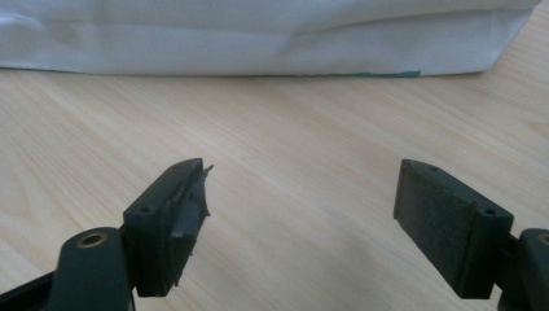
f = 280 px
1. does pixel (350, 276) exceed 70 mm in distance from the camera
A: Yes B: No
A
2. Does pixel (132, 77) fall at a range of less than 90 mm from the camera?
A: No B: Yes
A
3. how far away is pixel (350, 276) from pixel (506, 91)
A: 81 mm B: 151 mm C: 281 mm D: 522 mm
B
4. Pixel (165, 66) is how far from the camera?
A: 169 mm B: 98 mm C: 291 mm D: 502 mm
A
